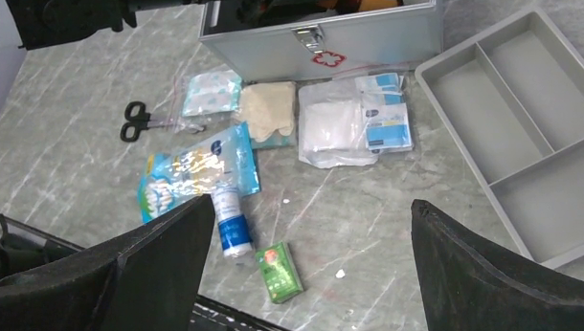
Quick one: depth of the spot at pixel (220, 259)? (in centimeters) 51.1 centimeters
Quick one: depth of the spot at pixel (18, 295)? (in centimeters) 6.3 centimeters
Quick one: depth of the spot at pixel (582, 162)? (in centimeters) 37.8 centimeters
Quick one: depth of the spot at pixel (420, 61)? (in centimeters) 45.2 centimeters
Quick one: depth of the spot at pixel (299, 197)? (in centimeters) 49.0 centimeters
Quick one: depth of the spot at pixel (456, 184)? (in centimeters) 42.2 centimeters
